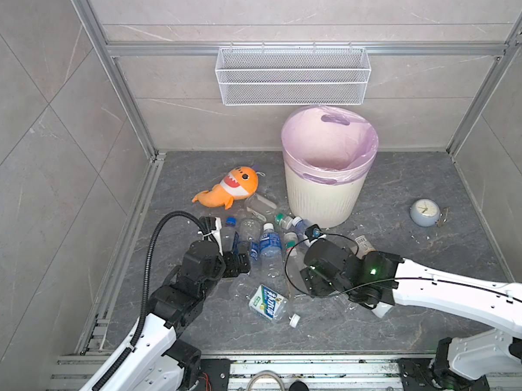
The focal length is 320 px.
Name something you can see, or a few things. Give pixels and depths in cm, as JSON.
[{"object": "pink plastic bin liner", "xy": [327, 144], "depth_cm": 101.4}, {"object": "orange shark plush toy", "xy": [240, 182], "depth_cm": 102.1}, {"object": "cream ribbed trash bin", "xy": [325, 204], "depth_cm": 88.8}]
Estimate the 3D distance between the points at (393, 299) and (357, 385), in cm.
36.4
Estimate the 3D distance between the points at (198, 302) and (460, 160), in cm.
112.3
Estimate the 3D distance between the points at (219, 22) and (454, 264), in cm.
97.8
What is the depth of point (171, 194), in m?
1.10
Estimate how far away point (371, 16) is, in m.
0.87
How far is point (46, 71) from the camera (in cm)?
73.3
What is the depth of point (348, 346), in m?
0.80
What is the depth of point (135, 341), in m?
0.50
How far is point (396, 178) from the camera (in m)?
1.15
